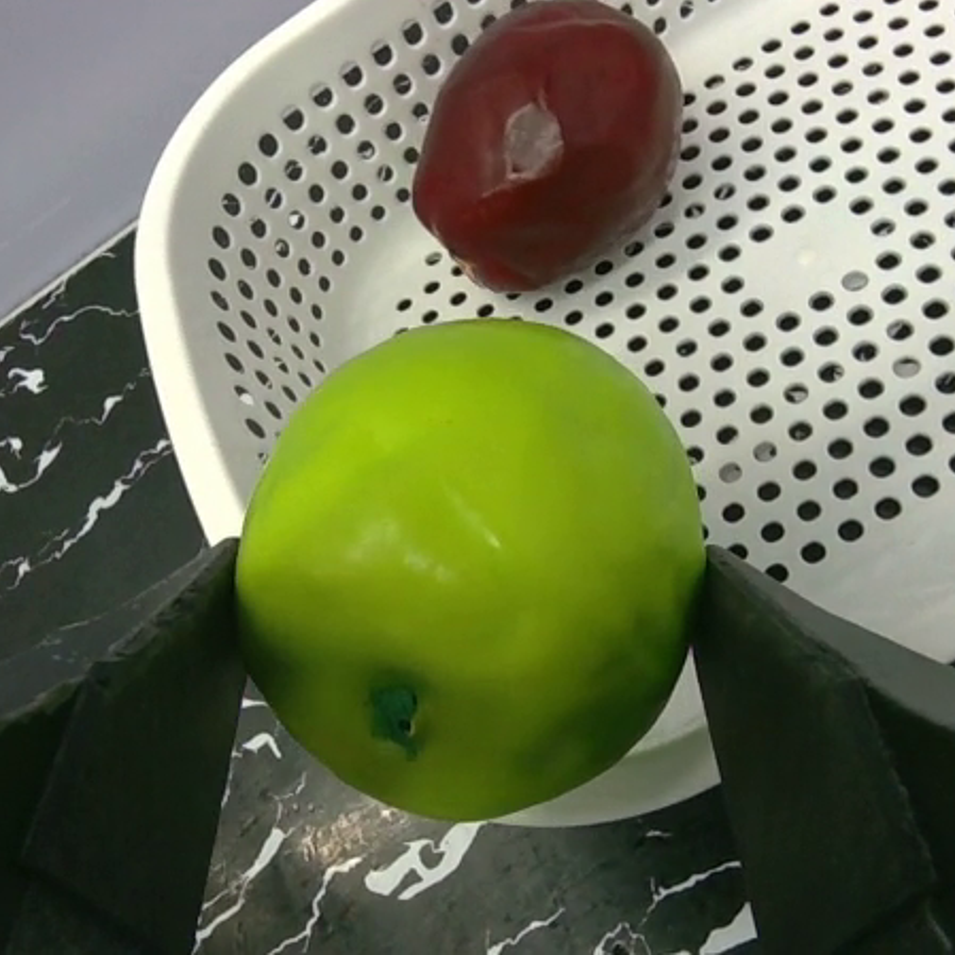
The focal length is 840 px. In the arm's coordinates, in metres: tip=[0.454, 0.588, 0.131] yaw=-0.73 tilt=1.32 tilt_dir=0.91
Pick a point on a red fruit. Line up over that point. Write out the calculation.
Red fruit: at (549, 152)
Spot straight below the gripper: (474, 562)
Offset right in the image ≈ 0.011 m
Offset up in the image ≈ 0.132 m
Image right, in the arm's axes = (cos(yaw), sin(yaw)) = (cos(-0.73), sin(-0.73)) = (0.745, -0.667)
Image up, in the arm's axes = (-sin(yaw), cos(yaw)) = (0.667, 0.745)
Move = offset right × image right + offset up × image up = 0.011 × (0.745, -0.667) + 0.132 × (0.667, 0.745) = (0.096, 0.091) m
New position = tip + move = (0.454, 0.588) + (0.096, 0.091) = (0.550, 0.679) m
Length of the move = √(0.096² + 0.091²) = 0.132 m
Already lined up (within 0.02 m)? 0.132 ≥ 0.02, so no
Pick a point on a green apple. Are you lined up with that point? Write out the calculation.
Green apple: at (468, 566)
Spot straight below the gripper: (474, 562)
Offset right in the image ≈ 0.011 m
Offset up in the image ≈ -0.014 m
Image right, in the arm's axes = (cos(yaw), sin(yaw)) = (cos(-0.73), sin(-0.73)) = (0.745, -0.667)
Image up, in the arm's axes = (-sin(yaw), cos(yaw)) = (0.667, 0.745)
Move = offset right × image right + offset up × image up = 0.011 × (0.745, -0.667) + (-0.014) × (0.667, 0.745) = (-0.001, -0.018) m
New position = tip + move = (0.454, 0.588) + (-0.001, -0.018) = (0.453, 0.570) m
Length of the move = √((-0.001)² + (-0.018)²) = 0.018 m
Lined up (within 0.02 m)? 0.018 < 0.02, so yes
